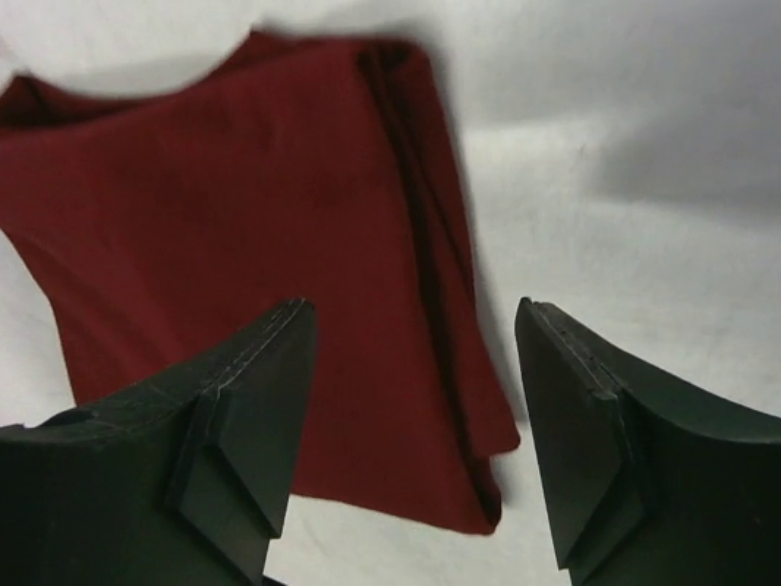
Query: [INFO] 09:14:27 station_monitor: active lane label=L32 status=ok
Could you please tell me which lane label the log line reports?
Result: L32
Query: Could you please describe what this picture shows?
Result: A dark red piece of fabric with folds in it lies on a pale surface, with two dark gripper fingers reaching in from the bottom corners.
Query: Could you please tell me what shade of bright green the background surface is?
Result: The background surface isn't green; it is a pale whitish grey.
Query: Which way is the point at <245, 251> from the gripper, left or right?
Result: Left.
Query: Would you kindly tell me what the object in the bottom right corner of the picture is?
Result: It is a dark gripper finger.
